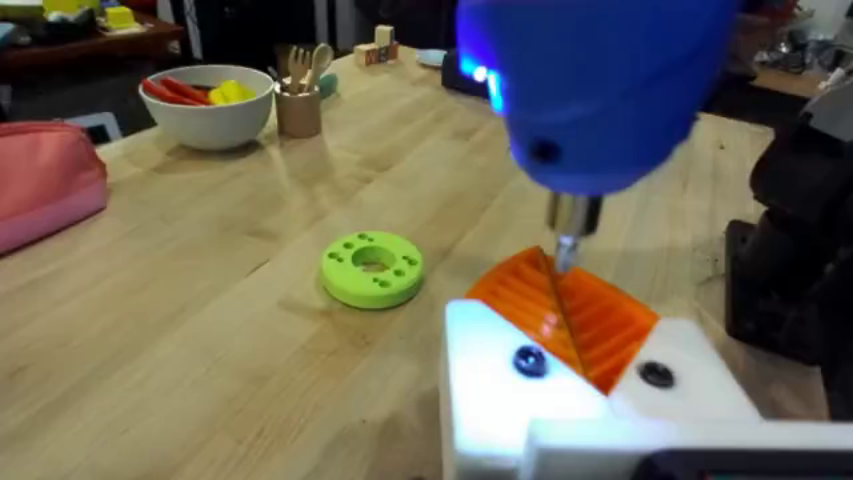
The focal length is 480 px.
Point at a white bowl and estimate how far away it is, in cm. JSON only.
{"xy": [217, 127], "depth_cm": 55.5}
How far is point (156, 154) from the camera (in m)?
0.59
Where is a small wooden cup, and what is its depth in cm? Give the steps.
Pixel: (297, 107)
Edge pixels: (276, 110), (320, 110)
Apparent size = 320 - 276 = 44 px
True size ≈ 5.6 cm
Depth = focal length * true size / apparent size = 480 * 5.6 / 44 = 61.1 cm
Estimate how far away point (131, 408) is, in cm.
31.2
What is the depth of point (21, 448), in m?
0.29
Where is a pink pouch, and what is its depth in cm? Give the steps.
Pixel: (51, 166)
Edge pixels: (53, 121), (53, 232)
Apparent size = 232 - 121 = 111 px
True size ≈ 10.6 cm
Depth = focal length * true size / apparent size = 480 * 10.6 / 111 = 45.8 cm
